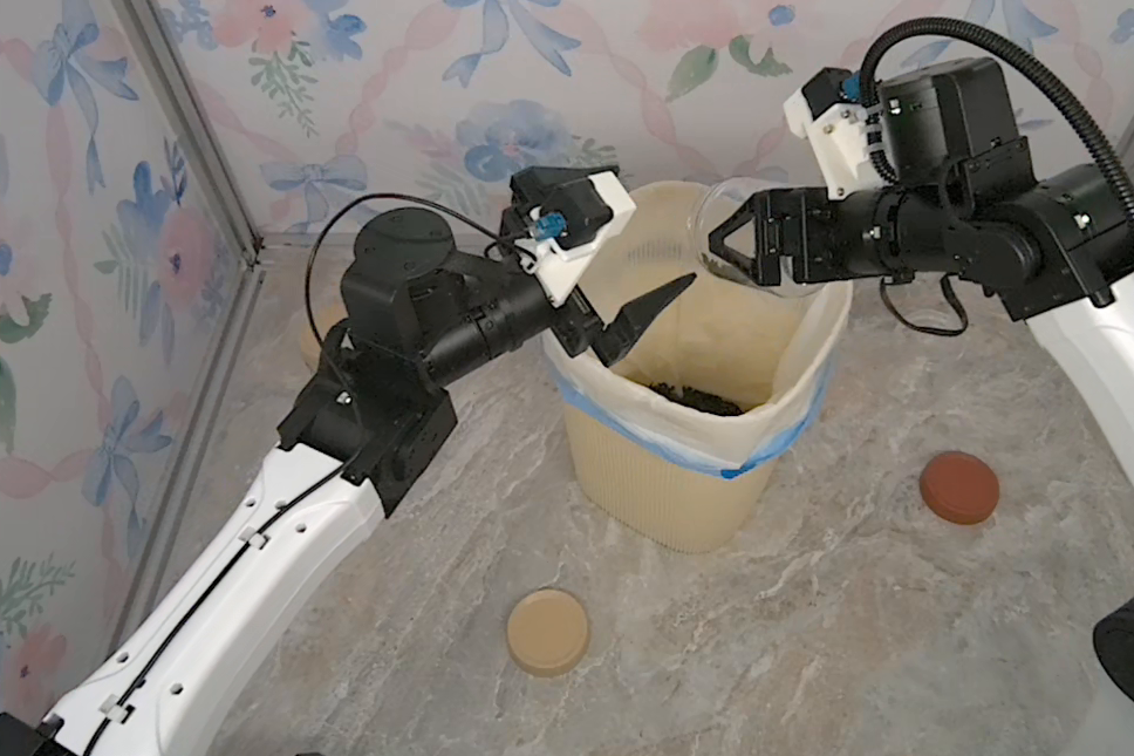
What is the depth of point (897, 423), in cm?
105.0
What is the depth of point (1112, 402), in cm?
46.8
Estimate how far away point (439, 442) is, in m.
0.548
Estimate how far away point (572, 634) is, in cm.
86.7
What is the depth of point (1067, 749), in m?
0.633
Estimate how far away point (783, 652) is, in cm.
87.6
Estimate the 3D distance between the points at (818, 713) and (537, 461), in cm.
39.9
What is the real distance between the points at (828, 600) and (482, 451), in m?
0.417
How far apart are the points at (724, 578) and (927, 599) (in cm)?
21.2
